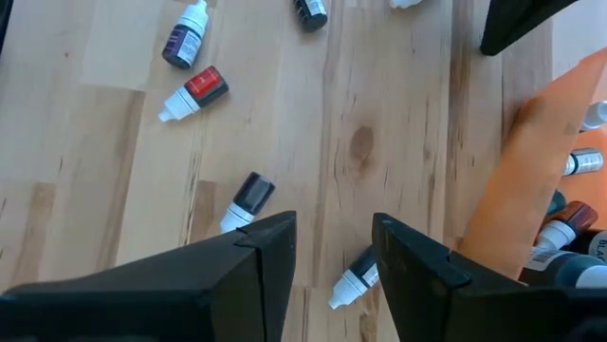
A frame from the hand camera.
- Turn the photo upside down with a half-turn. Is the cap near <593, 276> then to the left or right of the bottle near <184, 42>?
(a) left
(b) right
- a
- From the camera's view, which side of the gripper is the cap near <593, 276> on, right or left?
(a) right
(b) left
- a
